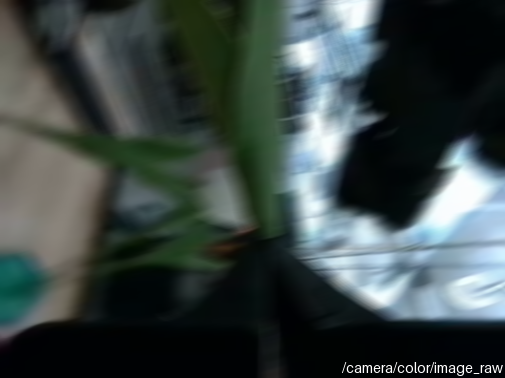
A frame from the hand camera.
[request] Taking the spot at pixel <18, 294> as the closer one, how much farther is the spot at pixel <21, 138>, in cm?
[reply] 13.8cm.
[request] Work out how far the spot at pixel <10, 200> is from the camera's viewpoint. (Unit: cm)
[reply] 40.4cm.
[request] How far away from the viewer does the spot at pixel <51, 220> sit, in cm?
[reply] 48.3cm.
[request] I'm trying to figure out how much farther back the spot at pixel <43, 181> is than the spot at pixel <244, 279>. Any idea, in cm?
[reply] 39.9cm.
